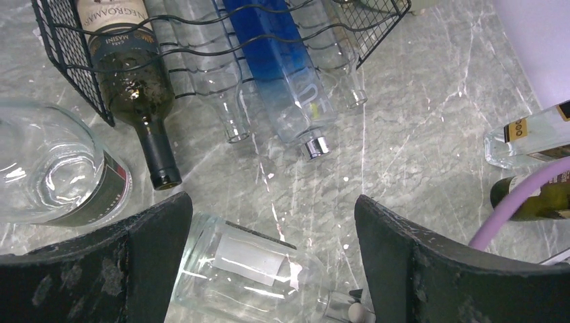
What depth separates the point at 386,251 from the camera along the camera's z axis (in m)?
0.105

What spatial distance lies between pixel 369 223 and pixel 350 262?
0.296 metres

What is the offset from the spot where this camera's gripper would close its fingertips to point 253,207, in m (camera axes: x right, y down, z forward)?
(-0.034, 0.040, 0.228)

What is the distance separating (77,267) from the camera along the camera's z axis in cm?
6.4

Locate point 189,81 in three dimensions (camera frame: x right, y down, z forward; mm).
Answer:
(-129, -112, 395)

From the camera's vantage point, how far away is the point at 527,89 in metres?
0.591

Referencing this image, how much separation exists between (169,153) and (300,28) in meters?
0.282

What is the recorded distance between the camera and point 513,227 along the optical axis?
19.24 inches

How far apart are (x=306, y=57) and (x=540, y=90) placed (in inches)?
23.00

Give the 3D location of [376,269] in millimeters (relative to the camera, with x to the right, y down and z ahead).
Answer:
(37, 42, 115)

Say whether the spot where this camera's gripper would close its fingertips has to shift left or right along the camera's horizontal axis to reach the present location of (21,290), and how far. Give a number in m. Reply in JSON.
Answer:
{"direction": "left", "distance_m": 0.040}

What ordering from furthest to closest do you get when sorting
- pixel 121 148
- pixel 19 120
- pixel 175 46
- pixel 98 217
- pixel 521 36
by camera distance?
1. pixel 521 36
2. pixel 175 46
3. pixel 121 148
4. pixel 98 217
5. pixel 19 120

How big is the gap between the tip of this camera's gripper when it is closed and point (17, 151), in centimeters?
16.5

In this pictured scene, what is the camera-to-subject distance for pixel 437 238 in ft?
0.298

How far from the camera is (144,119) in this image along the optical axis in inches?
12.14

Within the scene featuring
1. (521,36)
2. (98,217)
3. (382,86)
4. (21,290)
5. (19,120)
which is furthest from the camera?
(521,36)

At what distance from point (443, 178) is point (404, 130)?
0.102 meters

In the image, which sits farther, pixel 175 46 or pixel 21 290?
pixel 175 46

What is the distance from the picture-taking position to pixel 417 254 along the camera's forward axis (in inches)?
3.24

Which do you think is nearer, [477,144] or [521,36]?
[477,144]

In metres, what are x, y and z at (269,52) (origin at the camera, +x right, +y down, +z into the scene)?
(-0.018, -0.137, 0.357)

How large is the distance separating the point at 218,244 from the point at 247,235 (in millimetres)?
37

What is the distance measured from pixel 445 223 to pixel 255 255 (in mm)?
306

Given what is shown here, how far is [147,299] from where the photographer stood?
0.324 ft

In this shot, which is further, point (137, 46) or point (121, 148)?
point (121, 148)

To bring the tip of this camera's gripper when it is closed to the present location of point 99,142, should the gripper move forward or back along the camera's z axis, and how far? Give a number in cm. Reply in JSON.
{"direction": "forward", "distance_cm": 8.7}

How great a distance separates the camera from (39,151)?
190 millimetres
